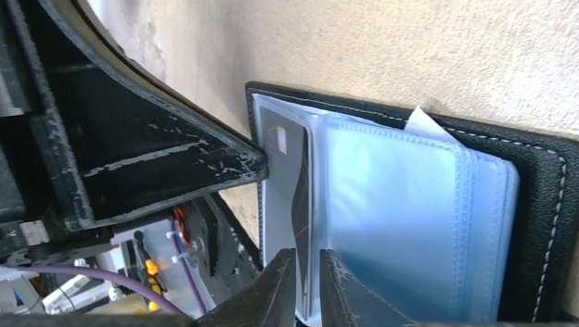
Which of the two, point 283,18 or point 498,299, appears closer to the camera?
point 498,299

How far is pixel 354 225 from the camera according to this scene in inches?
5.36

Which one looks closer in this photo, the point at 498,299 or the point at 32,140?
the point at 498,299

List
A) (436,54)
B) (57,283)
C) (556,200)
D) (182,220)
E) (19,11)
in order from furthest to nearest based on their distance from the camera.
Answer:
(57,283), (182,220), (19,11), (436,54), (556,200)

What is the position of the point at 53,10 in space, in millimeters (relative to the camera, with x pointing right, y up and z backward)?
(-77, 50, -138)

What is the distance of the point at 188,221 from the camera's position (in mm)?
364

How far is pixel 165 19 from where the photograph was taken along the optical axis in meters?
0.309

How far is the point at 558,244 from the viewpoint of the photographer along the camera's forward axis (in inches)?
3.20

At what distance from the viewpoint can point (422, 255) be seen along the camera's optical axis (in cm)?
11.1

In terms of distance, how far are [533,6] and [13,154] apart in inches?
6.32

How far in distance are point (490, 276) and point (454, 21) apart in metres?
0.062

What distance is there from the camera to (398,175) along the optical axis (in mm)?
113

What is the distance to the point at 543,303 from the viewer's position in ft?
0.283

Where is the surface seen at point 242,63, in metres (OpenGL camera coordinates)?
(-0.023, 0.050, -0.209)

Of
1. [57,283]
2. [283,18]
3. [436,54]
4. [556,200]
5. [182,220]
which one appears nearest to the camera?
[556,200]

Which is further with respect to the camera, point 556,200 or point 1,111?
point 1,111

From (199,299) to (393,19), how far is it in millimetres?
399

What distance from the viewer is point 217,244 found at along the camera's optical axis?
1.074 feet

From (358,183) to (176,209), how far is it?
0.278m

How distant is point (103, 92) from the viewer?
0.530 ft

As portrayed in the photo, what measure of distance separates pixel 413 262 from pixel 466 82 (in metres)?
0.052

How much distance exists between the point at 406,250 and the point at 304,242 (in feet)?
0.197

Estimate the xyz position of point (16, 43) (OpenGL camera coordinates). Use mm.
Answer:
(-89, 39, -138)
